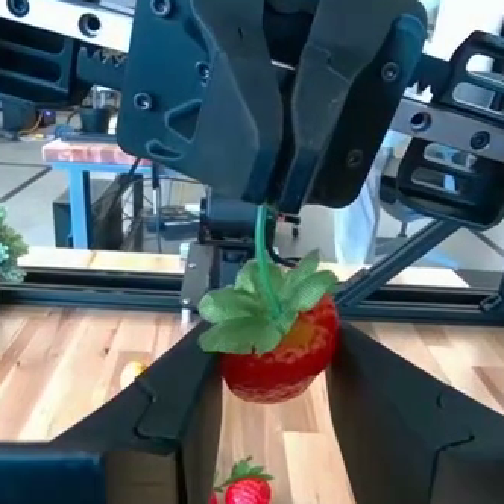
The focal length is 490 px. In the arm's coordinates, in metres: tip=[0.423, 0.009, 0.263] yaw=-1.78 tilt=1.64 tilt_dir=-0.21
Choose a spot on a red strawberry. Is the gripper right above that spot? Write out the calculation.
Red strawberry: at (278, 354)
Going straight down, the gripper lands at: (274, 351)
Gap right in the picture ~ -0.001 m
Gap up in the picture ~ -0.011 m
Picture right, in the arm's axes = (cos(yaw), sin(yaw)) = (cos(-1.78), sin(-1.78)) = (-0.208, -0.978)
Picture up, in the arm's axes = (-sin(yaw), cos(yaw)) = (0.978, -0.208)
Move = gap right * picture right + gap up * picture up = -0.001 * (-0.208, -0.978) + (-0.011) * (0.978, -0.208) = (-0.011, 0.003) m
New position = tip + move = (0.423, 0.009) + (-0.011, 0.003) = (0.412, 0.012) m
Distance to move = sqrt((-0.011)**2 + 0.003**2) = 0.011 m
Lined up (within 0.02 m)? 0.011 < 0.02, so yes
